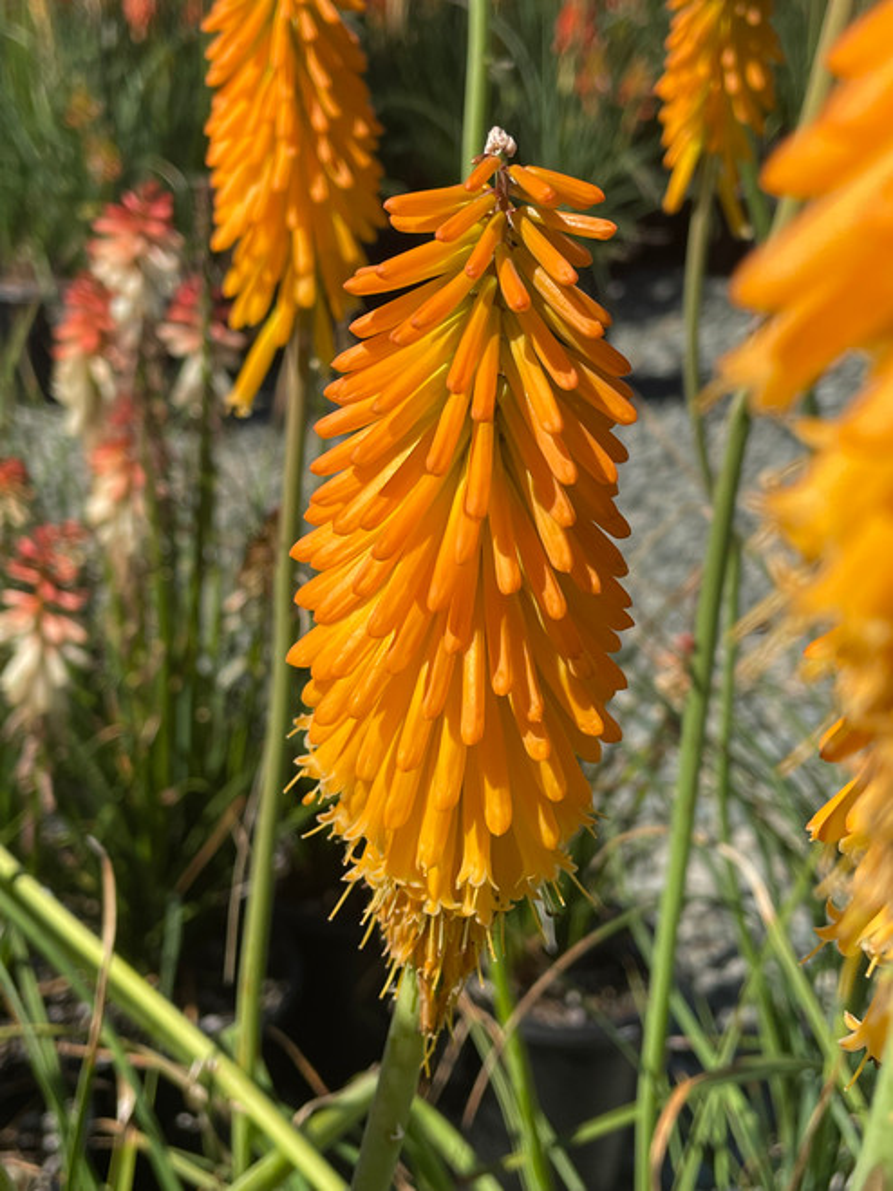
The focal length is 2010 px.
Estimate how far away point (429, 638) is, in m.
0.335
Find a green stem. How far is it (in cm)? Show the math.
Pixel: (270, 747)
Endpoints: (241, 1173), (306, 320)
Apparent size = sqrt((306 - 241)**2 + (1173 - 320)**2) = 855 px
Real size ~ 20.0 cm
Distance = focal length * real size / apparent size = 2010 * 20.0 / 855 = 47.0 cm
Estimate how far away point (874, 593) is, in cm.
23.3
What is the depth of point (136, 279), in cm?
63.3
